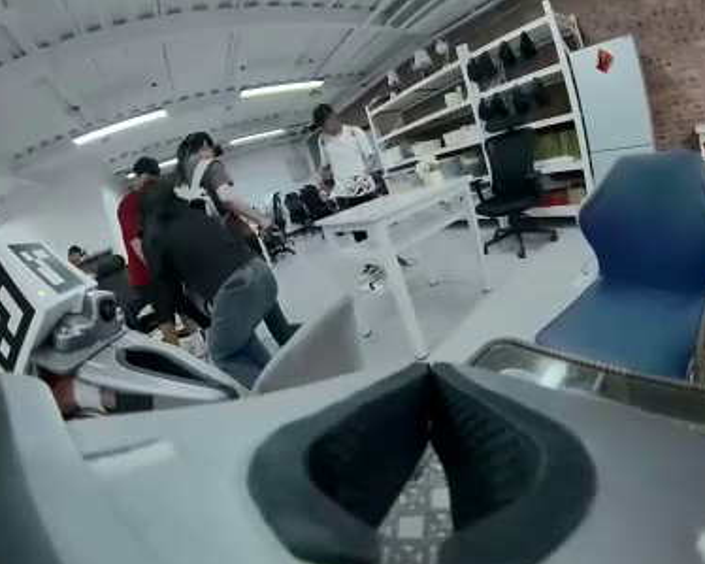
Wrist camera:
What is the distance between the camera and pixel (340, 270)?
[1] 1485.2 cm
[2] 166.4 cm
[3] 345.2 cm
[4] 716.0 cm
3
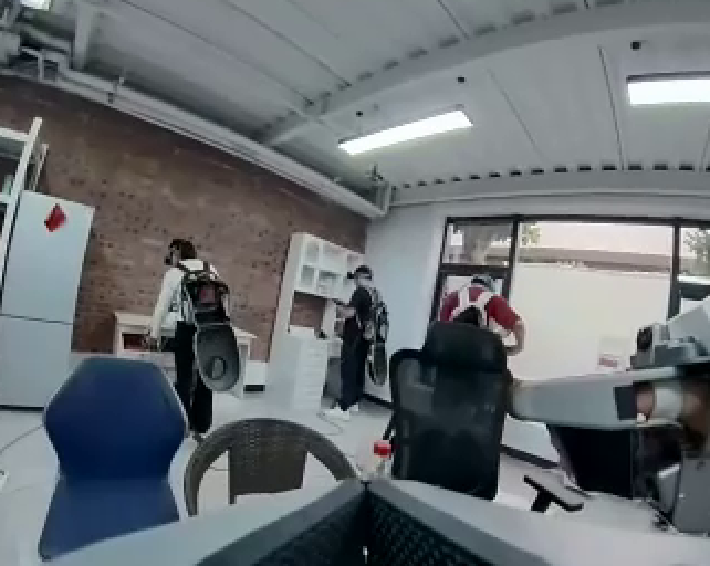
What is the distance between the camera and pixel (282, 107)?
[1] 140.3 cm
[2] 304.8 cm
2
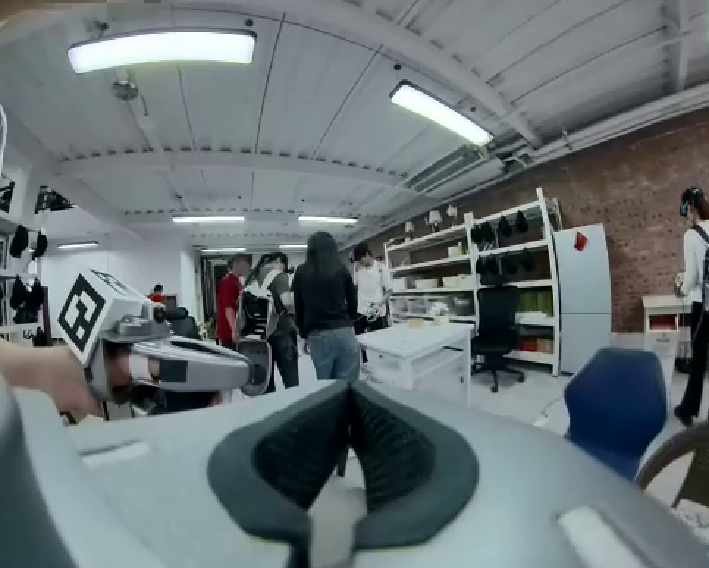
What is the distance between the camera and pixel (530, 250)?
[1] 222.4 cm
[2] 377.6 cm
1
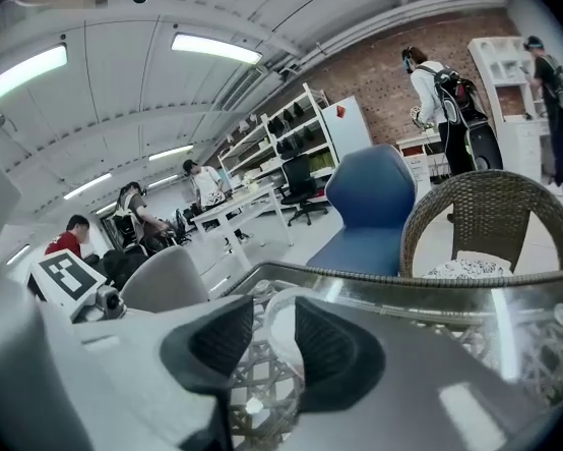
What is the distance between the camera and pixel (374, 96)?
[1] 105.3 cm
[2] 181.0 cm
2
